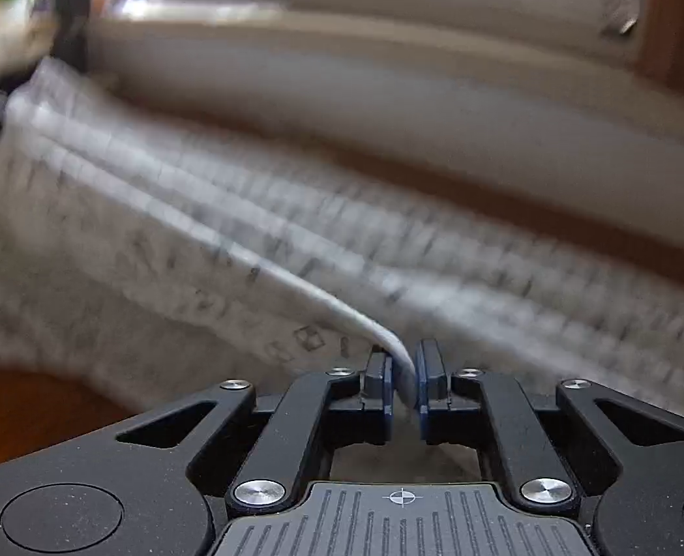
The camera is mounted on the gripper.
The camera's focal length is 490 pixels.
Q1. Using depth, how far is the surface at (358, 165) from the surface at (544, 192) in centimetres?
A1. 15.0 cm

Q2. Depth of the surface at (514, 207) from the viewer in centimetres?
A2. 33.5 cm

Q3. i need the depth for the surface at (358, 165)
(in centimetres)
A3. 39.0 cm

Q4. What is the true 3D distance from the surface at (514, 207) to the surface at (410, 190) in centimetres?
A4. 7.7 cm

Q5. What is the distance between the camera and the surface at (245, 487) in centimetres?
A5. 6.0 cm

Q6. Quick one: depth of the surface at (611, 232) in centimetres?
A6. 30.9 cm

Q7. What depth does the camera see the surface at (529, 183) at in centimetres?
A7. 34.6 cm

